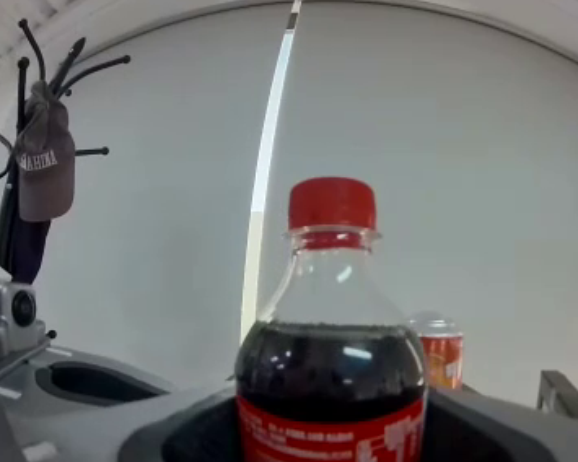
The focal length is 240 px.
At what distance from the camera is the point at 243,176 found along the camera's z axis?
0.789 metres

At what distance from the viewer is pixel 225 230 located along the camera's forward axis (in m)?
0.755

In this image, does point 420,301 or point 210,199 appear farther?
point 210,199

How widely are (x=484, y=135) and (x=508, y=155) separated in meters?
0.114

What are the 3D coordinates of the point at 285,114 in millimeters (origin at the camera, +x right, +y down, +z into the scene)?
(-19, -398, 824)

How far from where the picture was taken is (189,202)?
2.632 feet

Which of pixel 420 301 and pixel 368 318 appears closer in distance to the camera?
pixel 368 318

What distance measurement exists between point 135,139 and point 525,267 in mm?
1484

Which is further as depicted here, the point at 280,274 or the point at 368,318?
the point at 280,274

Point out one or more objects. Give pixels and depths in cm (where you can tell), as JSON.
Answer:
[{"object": "bottle", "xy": [334, 392], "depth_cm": 4.8}, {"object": "coat stand", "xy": [21, 93]}]

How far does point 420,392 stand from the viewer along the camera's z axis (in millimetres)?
53

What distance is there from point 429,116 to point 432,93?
0.384ft

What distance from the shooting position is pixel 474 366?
0.520 m

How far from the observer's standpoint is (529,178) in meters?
0.619

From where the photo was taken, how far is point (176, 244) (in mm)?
774

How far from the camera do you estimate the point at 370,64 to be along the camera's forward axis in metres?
0.831

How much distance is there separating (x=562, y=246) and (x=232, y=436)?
3.506 feet

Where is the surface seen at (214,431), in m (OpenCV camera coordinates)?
(-0.026, 0.060, 0.061)
